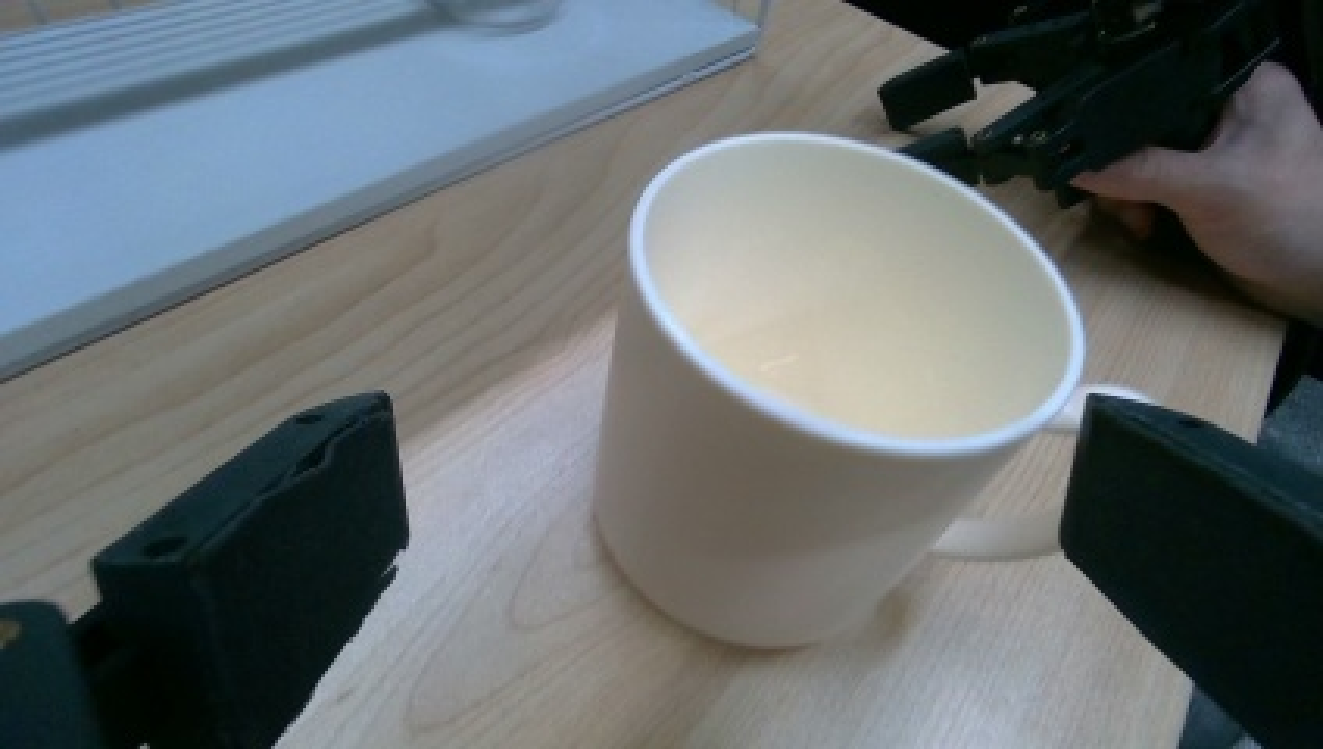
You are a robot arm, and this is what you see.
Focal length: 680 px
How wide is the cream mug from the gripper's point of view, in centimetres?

7.2 centimetres.

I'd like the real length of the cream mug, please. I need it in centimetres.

11.4 centimetres.

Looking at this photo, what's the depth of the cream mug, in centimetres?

17.9 centimetres.

